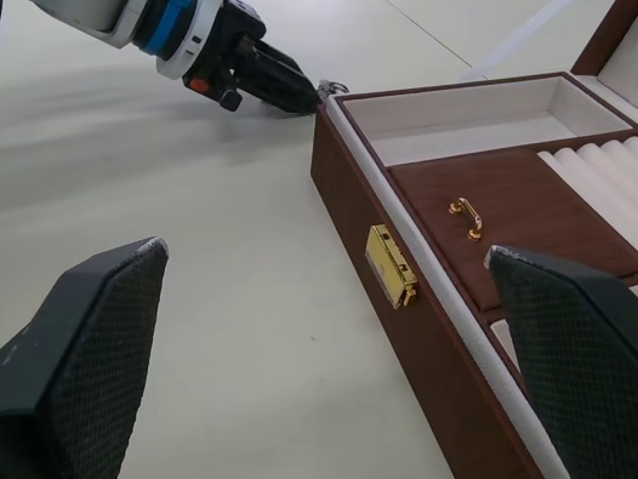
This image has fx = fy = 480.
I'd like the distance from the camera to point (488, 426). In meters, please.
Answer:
About 0.157 meters
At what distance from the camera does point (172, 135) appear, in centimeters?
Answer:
About 31.8 centimeters
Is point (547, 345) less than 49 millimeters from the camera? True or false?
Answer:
False
